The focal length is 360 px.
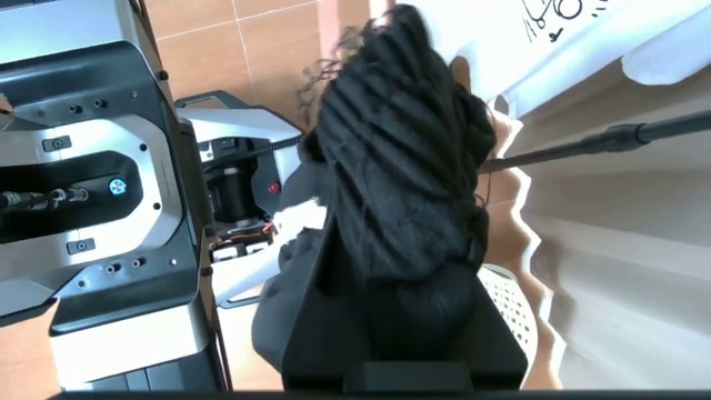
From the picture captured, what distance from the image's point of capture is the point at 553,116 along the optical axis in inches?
39.48

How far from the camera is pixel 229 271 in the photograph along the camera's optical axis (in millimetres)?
978

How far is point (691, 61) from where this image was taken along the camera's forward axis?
449mm

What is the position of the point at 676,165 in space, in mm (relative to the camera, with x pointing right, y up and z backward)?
(611, 67, -661)

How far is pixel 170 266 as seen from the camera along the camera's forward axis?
14.73 inches

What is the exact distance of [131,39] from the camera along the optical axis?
35.5 centimetres

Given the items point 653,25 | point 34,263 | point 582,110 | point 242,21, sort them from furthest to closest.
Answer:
point 242,21
point 582,110
point 653,25
point 34,263

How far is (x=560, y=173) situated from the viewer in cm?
106.7

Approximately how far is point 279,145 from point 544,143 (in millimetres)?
809

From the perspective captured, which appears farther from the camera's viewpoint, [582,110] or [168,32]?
[168,32]

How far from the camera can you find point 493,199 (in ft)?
4.047

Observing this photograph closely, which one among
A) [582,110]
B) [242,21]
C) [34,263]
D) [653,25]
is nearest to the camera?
[34,263]

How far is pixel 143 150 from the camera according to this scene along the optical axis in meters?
0.364

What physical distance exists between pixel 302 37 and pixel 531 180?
3.040ft

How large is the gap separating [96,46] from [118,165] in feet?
0.387

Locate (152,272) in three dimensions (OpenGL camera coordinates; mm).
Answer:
(-207, -76, -373)

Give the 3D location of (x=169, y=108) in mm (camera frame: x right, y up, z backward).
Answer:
(-202, 102, -397)

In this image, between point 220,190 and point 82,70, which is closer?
point 82,70

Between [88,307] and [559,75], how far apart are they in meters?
0.767

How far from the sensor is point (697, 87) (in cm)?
56.2

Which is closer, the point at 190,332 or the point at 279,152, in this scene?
the point at 190,332

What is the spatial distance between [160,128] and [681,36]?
2.060 ft

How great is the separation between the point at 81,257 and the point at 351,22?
1131 millimetres
